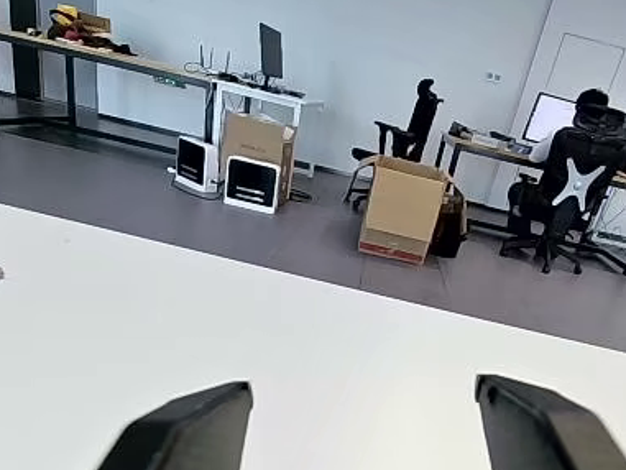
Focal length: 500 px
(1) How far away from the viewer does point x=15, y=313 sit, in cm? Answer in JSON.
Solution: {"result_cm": 33.3}
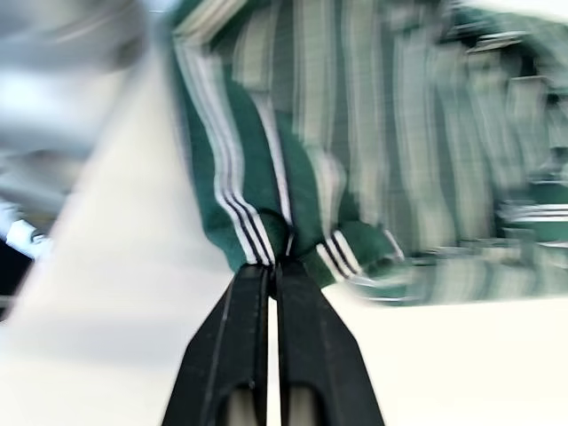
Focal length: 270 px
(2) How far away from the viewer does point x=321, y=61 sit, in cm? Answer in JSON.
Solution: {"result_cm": 17.0}
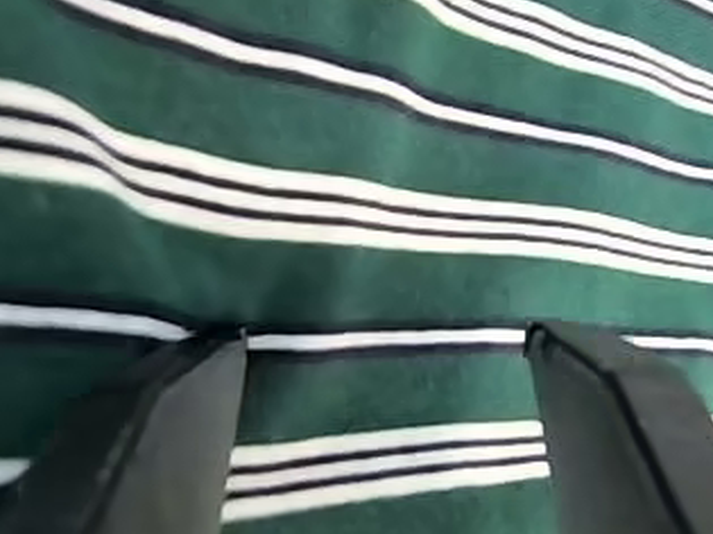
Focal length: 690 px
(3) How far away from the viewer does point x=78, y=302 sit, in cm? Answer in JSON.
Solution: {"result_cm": 9.9}
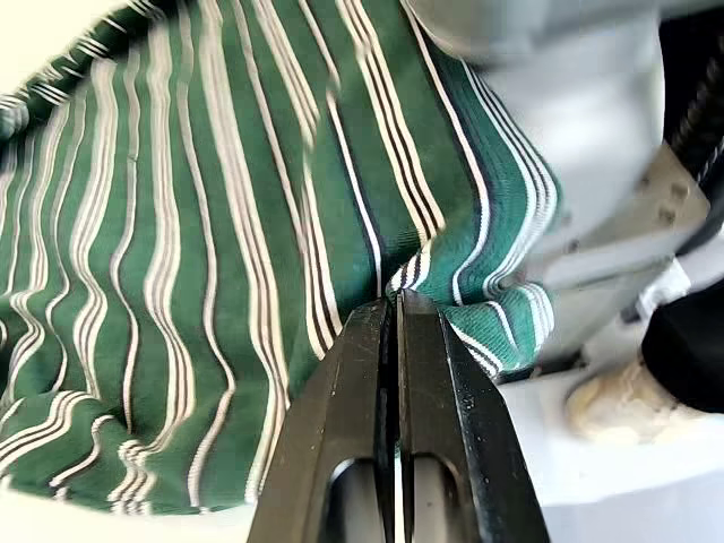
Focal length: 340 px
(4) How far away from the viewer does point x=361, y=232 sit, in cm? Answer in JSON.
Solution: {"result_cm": 10.4}
